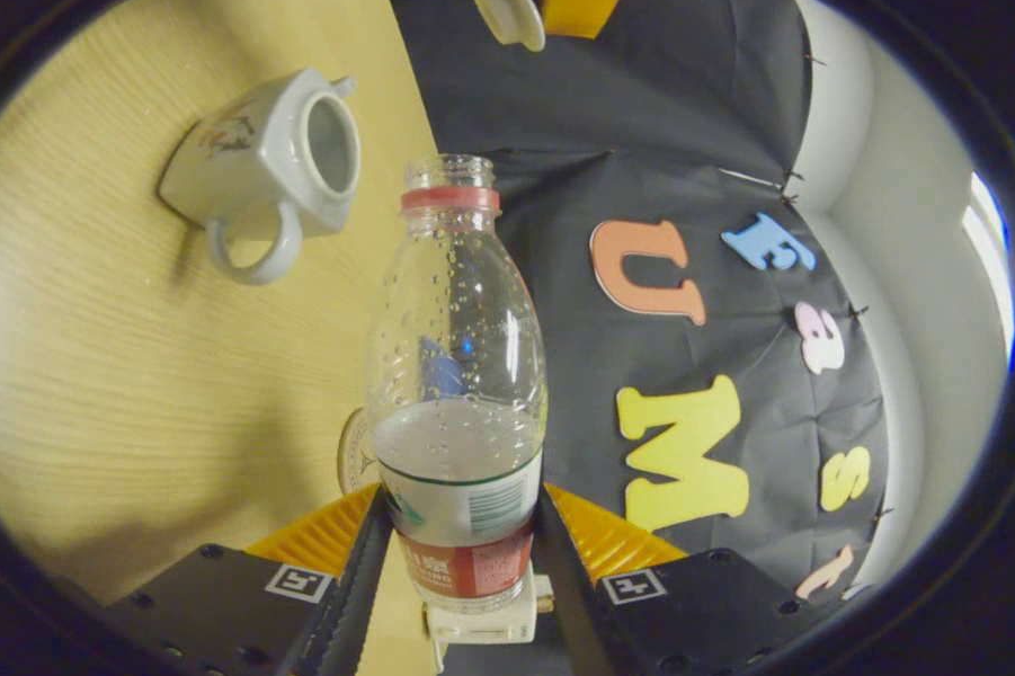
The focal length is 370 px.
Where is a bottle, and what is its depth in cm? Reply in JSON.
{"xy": [453, 352], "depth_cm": 10.3}
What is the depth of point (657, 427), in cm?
62.5
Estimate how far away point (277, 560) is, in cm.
8.2
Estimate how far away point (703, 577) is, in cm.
6.3
